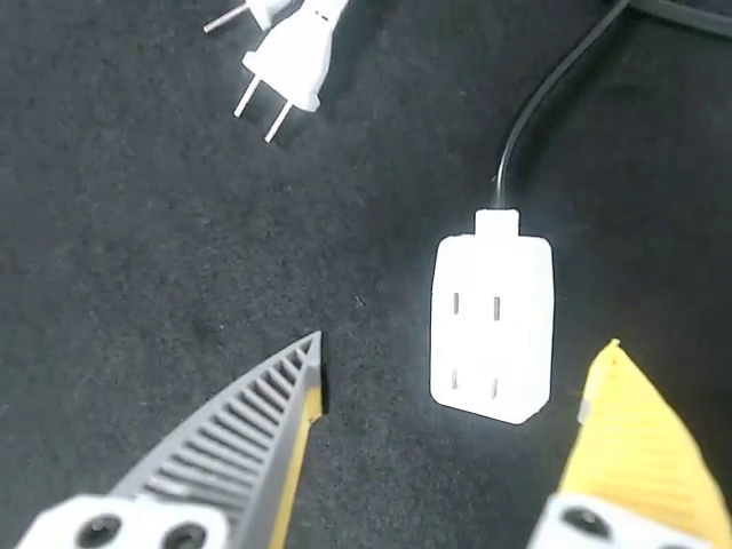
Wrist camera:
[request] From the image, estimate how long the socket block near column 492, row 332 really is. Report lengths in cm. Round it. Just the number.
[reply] 6
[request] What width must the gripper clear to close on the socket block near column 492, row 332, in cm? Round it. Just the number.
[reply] 3
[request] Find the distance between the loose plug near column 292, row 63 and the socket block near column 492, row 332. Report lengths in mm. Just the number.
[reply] 95
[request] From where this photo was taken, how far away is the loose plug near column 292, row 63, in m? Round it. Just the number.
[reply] 0.15
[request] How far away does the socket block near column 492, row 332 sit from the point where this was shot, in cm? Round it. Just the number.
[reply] 14
